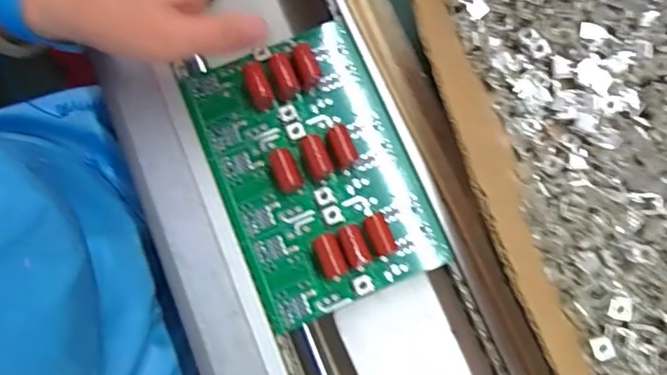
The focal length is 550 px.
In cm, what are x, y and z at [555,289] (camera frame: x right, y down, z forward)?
(12.4, 5.7, 30.8)

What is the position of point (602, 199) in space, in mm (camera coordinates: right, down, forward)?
(157, 7, 319)

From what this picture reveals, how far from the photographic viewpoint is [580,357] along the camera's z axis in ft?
0.975

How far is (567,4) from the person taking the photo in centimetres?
34.3

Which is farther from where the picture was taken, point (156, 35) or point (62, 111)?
point (62, 111)

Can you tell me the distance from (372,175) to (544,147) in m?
0.111

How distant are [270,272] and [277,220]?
0.034 m

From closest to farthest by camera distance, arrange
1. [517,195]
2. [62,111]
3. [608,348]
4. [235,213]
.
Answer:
[608,348]
[517,195]
[235,213]
[62,111]

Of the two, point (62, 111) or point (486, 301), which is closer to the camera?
point (486, 301)

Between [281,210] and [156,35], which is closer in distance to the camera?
[156,35]

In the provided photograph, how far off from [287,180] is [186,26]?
0.111 metres

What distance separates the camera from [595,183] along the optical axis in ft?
1.068

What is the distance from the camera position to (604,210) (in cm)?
31.8

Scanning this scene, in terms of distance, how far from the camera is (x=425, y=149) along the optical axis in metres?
0.362

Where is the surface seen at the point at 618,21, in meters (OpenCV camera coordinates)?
(0.173, -0.101, 0.333)

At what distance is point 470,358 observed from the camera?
0.381 metres

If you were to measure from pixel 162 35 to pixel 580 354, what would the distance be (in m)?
0.283

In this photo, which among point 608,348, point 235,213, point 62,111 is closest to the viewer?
point 608,348

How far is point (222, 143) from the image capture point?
0.372 metres

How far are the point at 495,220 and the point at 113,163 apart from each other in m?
0.376

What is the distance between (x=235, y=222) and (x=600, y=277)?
0.220 m

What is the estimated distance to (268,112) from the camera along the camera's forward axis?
377mm

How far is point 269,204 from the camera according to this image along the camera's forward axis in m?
0.362
